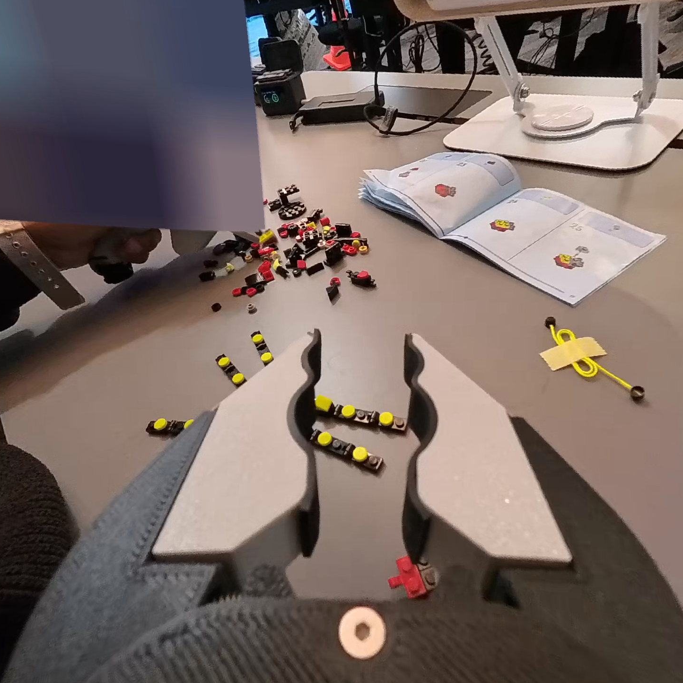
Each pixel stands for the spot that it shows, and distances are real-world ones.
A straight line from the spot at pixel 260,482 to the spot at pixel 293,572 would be 13 cm long.
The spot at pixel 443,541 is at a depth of 7 cm.
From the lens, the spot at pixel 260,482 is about 7 cm away.
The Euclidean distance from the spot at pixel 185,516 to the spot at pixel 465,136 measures 52 cm.
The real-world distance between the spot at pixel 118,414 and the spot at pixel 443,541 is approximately 28 cm.
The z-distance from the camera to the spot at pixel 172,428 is 25 cm.
